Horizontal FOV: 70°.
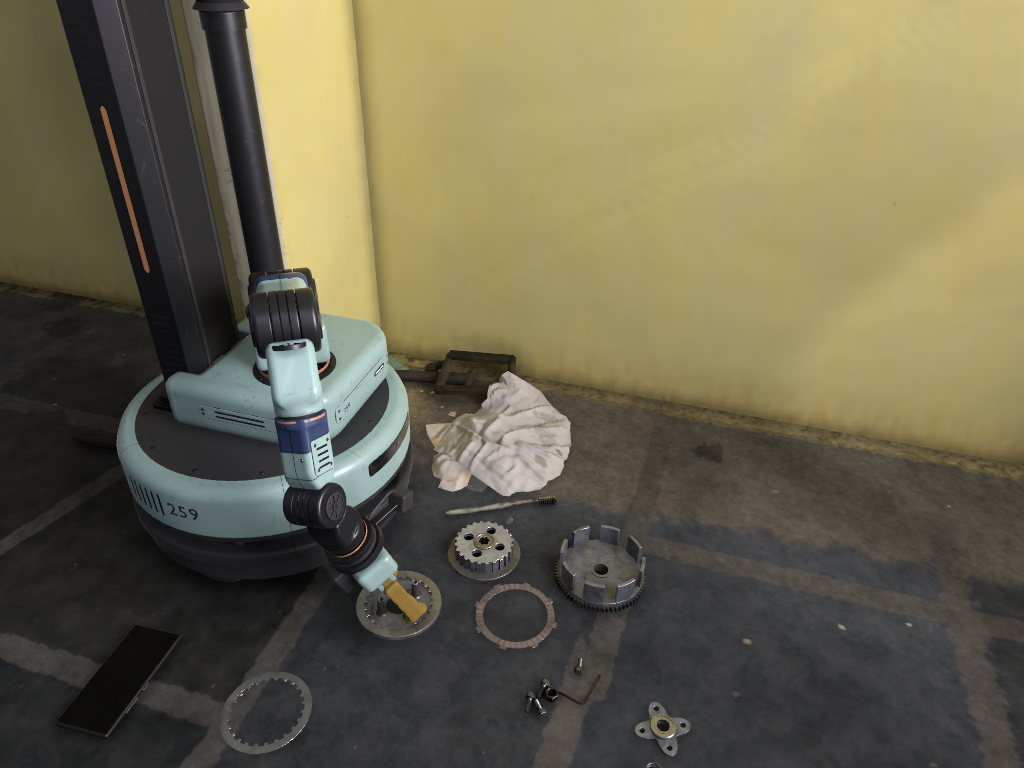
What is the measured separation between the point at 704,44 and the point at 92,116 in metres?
0.866

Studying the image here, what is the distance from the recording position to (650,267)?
1355mm

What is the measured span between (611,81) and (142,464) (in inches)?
36.36

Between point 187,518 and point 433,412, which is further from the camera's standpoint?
point 433,412

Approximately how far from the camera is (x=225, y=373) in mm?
1042

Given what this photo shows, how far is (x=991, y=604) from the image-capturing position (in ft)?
3.529

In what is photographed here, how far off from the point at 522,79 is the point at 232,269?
31.51 inches

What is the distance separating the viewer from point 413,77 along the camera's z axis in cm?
129.5

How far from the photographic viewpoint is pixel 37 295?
182.2cm

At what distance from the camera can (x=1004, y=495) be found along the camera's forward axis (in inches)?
50.30

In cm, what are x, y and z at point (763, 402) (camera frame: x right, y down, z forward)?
(49.3, 3.6, 143.5)

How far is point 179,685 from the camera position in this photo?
3.072 feet

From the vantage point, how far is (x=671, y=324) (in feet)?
4.605

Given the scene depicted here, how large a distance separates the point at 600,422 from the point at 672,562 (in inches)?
14.50

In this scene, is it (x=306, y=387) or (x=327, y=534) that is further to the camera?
(x=327, y=534)

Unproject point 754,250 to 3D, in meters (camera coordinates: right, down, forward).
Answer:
(0.425, -0.234, 1.283)

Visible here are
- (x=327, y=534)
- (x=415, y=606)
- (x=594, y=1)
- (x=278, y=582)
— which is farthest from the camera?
(x=594, y=1)

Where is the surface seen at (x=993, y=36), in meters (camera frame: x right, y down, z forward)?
(0.676, -0.488, 1.029)

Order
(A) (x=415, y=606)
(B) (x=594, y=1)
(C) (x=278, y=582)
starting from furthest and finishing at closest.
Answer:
(B) (x=594, y=1) > (C) (x=278, y=582) > (A) (x=415, y=606)

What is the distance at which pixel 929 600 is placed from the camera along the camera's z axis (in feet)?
3.541

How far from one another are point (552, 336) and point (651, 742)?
81.1 centimetres

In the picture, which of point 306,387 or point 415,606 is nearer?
point 306,387

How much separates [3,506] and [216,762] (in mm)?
644
